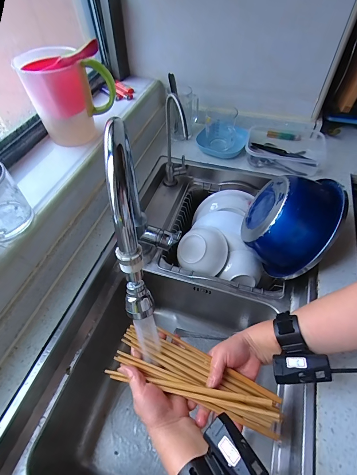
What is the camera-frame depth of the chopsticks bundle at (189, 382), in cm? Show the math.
Edge pixels: (121, 341), (279, 434)
Actual span across the line of sight: about 26.4 cm
Span in pixels = sqrt((279 - 121)^2 + (434 - 341)^2) = 183 px
Focal length: about 260 px
Depth = focal length * actual span / span in pixels = 260 * 26.4 / 183 = 37.5 cm
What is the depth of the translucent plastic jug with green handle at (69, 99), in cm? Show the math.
Edge pixels: (43, 46), (86, 144)
Actual span across the line of sight: about 22.0 cm
Span in pixels = sqrt((86 - 43)^2 + (144 - 46)^2) = 107 px
Depth = focal length * actual span / span in pixels = 260 * 22.0 / 107 = 53.5 cm
